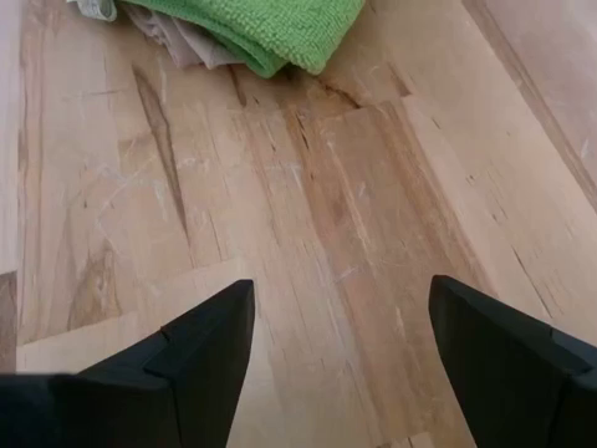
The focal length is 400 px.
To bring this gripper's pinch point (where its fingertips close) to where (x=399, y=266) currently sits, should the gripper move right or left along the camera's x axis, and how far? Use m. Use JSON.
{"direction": "right", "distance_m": 0.024}

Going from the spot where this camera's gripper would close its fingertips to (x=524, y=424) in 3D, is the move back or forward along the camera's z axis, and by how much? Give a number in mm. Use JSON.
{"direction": "back", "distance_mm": 42}

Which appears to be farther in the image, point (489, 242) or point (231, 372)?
point (489, 242)

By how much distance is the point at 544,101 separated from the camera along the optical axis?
0.557 ft

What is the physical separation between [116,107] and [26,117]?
0.04 meters

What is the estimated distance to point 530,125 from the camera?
166mm

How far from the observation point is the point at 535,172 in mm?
157

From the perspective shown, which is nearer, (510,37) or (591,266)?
(591,266)

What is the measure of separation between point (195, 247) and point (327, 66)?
0.10 m

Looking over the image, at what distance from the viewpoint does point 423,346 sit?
13.5cm

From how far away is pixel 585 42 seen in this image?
180 millimetres

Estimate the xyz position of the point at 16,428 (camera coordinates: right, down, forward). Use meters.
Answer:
(-0.025, 0.018, 0.036)

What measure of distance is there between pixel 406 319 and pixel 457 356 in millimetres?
50

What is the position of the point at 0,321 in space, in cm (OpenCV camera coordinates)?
(-11.3, 3.7, 15.4)

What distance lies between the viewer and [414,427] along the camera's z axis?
12.6cm

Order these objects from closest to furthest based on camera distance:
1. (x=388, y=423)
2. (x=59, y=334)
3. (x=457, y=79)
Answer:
(x=388, y=423) → (x=59, y=334) → (x=457, y=79)

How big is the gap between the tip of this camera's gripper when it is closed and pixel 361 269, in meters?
0.04

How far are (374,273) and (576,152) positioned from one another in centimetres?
9.7

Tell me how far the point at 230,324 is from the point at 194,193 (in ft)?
0.32

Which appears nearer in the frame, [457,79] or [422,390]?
[422,390]

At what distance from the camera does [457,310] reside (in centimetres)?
8.9

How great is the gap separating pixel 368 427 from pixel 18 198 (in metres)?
0.17

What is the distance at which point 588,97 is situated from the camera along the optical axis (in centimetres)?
16.8

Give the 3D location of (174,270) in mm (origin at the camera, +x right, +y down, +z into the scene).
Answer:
(-47, 18, 156)

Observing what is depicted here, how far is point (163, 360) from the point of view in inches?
2.45

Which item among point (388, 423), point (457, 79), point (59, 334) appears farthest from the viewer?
point (457, 79)

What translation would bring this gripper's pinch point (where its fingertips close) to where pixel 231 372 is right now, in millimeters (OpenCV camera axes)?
(-27, 10, -27)
